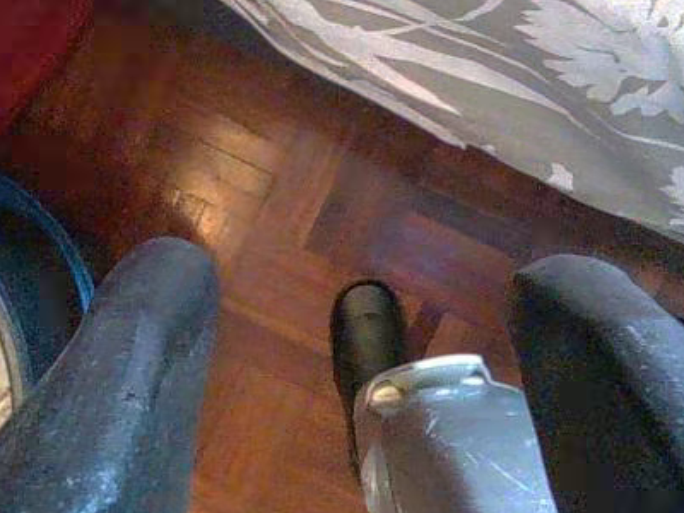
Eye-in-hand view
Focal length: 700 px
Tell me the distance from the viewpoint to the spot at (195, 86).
Approx. 62.6 centimetres.
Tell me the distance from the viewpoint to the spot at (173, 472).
Approx. 7.1 centimetres.
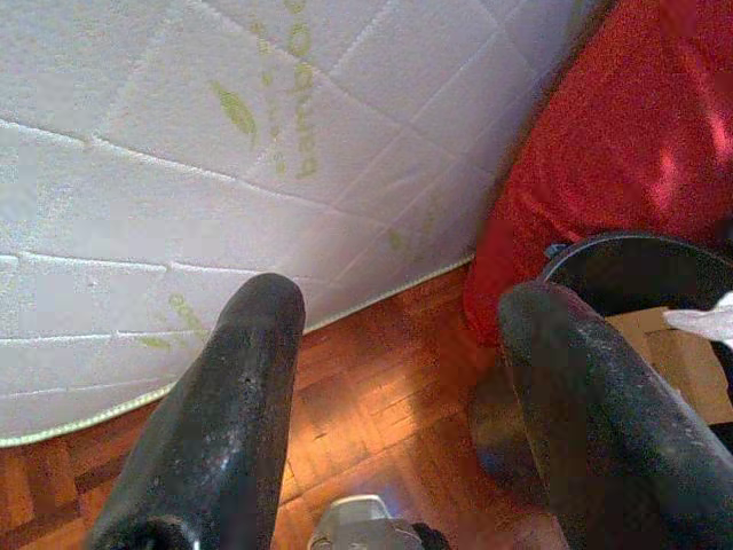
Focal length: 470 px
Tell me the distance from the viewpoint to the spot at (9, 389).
Approx. 48.6 centimetres.
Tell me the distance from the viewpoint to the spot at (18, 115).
Approx. 25.2 centimetres.
